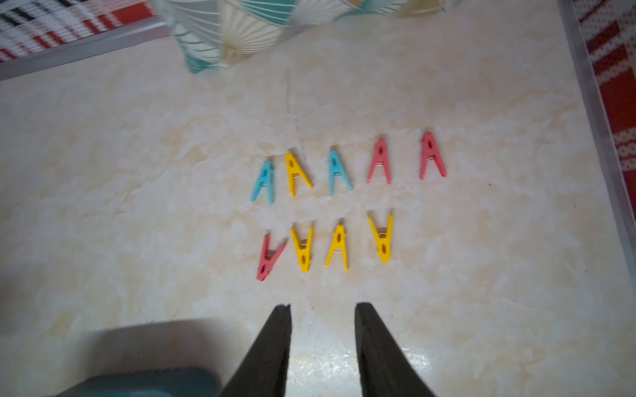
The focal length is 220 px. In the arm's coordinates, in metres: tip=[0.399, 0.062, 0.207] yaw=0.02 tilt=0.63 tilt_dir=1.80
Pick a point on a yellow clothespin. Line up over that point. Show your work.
Yellow clothespin: at (383, 235)
Spot straight below the gripper: (342, 264)
Gap right in the picture ≈ 0.052 m
Gap up in the picture ≈ 0.034 m
Picture right, in the arm's axes = (cos(yaw), sin(yaw)) = (cos(0.02), sin(0.02)) = (1.000, 0.020)
Picture up, in the arm's axes = (-sin(yaw), cos(yaw)) = (-0.020, 1.000)
Move = gap right * picture right + gap up * picture up = 0.052 * (1.000, 0.020) + 0.034 * (-0.020, 1.000) = (0.051, 0.035) m
New position = tip + move = (0.399, 0.062) + (0.051, 0.035) = (0.450, 0.097) m
Length of the move = sqrt(0.051^2 + 0.035^2) = 0.062 m
Lined up already (within 0.02 m)? 0.062 >= 0.02, so no
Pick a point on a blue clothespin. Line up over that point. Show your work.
Blue clothespin: at (336, 170)
Spot straight below the gripper: (342, 264)
Gap right in the picture ≈ -0.007 m
Gap up in the picture ≈ 0.111 m
Picture right, in the arm's axes = (cos(yaw), sin(yaw)) = (cos(0.02), sin(0.02)) = (1.000, 0.020)
Picture up, in the arm's axes = (-sin(yaw), cos(yaw)) = (-0.020, 1.000)
Move = gap right * picture right + gap up * picture up = -0.007 * (1.000, 0.020) + 0.111 * (-0.020, 1.000) = (-0.009, 0.111) m
New position = tip + move = (0.399, 0.062) + (-0.009, 0.111) = (0.390, 0.173) m
Length of the move = sqrt((-0.009)^2 + 0.111^2) = 0.111 m
Lined up already (within 0.02 m)? 0.111 >= 0.02, so no
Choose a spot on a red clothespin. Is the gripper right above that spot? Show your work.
Red clothespin: at (429, 145)
Spot straight below the gripper: (342, 264)
Gap right in the picture ≈ 0.111 m
Gap up in the picture ≈ 0.140 m
Picture right, in the arm's axes = (cos(yaw), sin(yaw)) = (cos(0.02), sin(0.02)) = (1.000, 0.020)
Picture up, in the arm's axes = (-sin(yaw), cos(yaw)) = (-0.020, 1.000)
Move = gap right * picture right + gap up * picture up = 0.111 * (1.000, 0.020) + 0.140 * (-0.020, 1.000) = (0.108, 0.142) m
New position = tip + move = (0.399, 0.062) + (0.108, 0.142) = (0.507, 0.204) m
Length of the move = sqrt(0.108^2 + 0.142^2) = 0.178 m
Lined up (within 0.02 m)? 0.178 >= 0.02, so no
